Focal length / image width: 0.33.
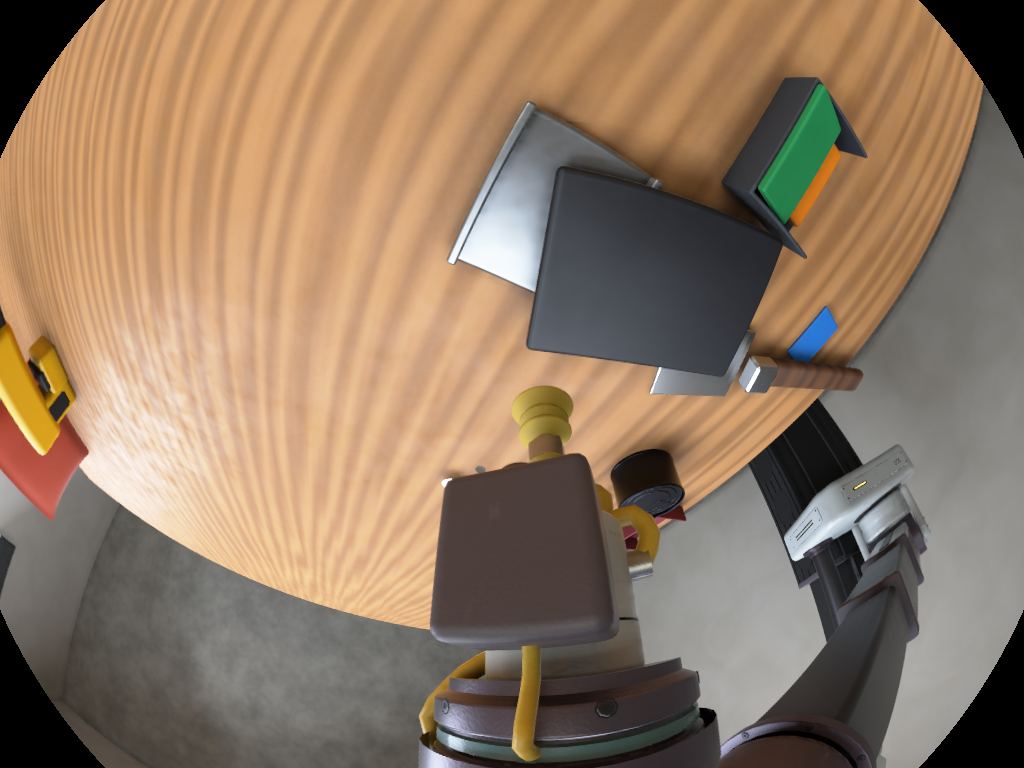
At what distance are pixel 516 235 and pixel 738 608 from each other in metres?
2.304

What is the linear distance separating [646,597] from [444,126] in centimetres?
282.9

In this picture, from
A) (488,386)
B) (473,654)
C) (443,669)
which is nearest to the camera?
(488,386)

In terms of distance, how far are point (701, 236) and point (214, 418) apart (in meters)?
0.489

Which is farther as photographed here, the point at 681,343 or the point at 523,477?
the point at 681,343

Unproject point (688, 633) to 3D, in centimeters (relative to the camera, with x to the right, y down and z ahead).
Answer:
(117.3, 165.8, 159.3)

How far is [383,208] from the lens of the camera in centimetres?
16.9

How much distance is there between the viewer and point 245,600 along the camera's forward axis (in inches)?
67.75

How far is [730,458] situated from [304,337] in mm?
452

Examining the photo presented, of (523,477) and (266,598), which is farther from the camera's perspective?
(266,598)

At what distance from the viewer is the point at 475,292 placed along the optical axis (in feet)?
0.681

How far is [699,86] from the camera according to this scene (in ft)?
0.380

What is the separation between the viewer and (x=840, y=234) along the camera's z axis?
0.159 metres

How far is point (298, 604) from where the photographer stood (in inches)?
77.24

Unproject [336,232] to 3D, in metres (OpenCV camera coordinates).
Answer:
(-0.109, -0.094, 0.175)

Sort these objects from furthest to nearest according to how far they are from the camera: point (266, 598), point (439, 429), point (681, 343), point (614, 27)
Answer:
point (266, 598)
point (439, 429)
point (681, 343)
point (614, 27)

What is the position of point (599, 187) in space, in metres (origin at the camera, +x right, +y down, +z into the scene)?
(0.043, -0.097, 0.143)

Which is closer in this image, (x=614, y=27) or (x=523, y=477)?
(x=523, y=477)

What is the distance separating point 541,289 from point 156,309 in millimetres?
363

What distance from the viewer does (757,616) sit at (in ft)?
4.056

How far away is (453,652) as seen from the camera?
2.262 meters

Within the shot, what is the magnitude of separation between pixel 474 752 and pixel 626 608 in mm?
46

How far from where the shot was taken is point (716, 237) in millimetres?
153
